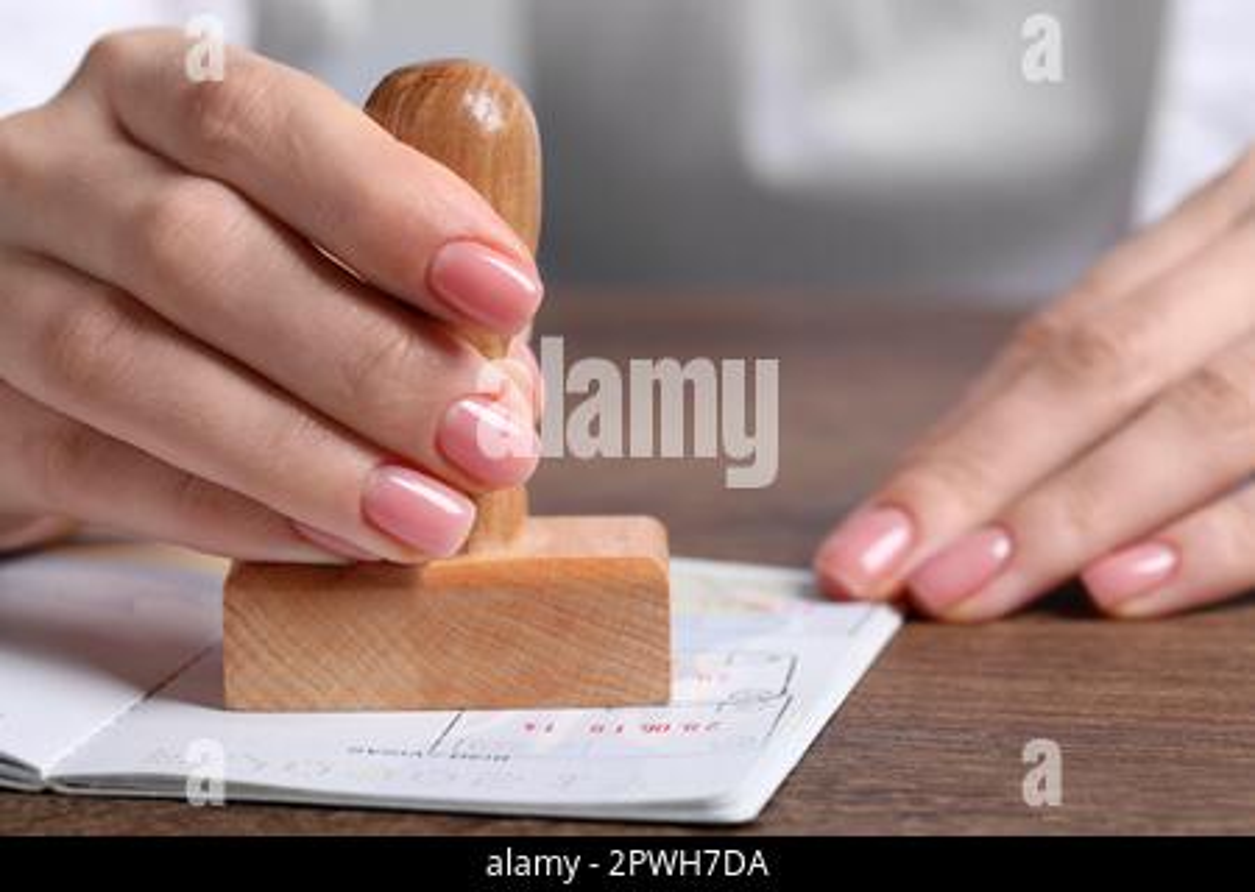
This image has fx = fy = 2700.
Input: Depth estimate for the wooden stamp @ (508,558), please. (in m) Just the number.
Output: 0.361
Input: what is distance of point (291,411) to the camera
(in m) Just the number.
Output: 0.358
Input: Determine whether point (1063,422) is positioned farther from the camera than point (489,319). Reply YES or NO.
Output: YES
Input: If you stretched a string from the wooden stamp @ (508,558) straight to point (458,595), how long would it be in m? Just the number.
Output: 0.008
